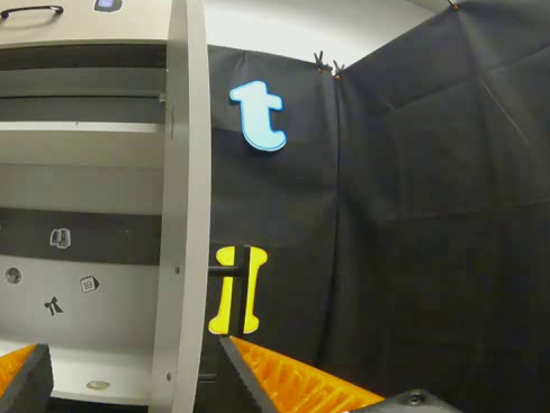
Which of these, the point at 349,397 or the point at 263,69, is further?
the point at 263,69

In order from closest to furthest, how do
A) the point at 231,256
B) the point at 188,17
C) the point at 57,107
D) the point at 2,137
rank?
the point at 188,17
the point at 2,137
the point at 57,107
the point at 231,256

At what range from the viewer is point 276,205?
117.8 cm

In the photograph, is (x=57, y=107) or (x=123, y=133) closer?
(x=123, y=133)

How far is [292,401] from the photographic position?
3.97 inches

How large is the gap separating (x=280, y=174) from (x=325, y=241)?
296 millimetres

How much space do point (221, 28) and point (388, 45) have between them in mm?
680

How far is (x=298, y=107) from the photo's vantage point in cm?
127.5

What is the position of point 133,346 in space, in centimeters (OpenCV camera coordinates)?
(-29.0, 36.5, 71.6)

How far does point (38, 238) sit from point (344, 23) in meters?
1.818

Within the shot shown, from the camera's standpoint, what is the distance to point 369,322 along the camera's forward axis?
1.069 meters

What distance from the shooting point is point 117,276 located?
0.723 meters

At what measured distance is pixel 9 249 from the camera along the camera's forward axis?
634 millimetres

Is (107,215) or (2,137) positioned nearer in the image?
(2,137)

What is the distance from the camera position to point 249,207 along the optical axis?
44.93 inches

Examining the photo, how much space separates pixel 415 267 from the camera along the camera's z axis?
968 mm

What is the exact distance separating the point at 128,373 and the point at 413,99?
3.541 feet

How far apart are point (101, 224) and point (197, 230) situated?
1.941 ft

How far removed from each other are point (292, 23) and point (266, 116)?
26.58 inches

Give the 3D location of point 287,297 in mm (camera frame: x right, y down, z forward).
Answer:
(57, 333, 1164)

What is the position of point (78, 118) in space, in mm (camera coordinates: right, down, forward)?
(-430, -227, 697)

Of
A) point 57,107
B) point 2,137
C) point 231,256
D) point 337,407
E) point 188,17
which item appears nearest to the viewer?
point 337,407

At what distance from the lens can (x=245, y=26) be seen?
1360mm
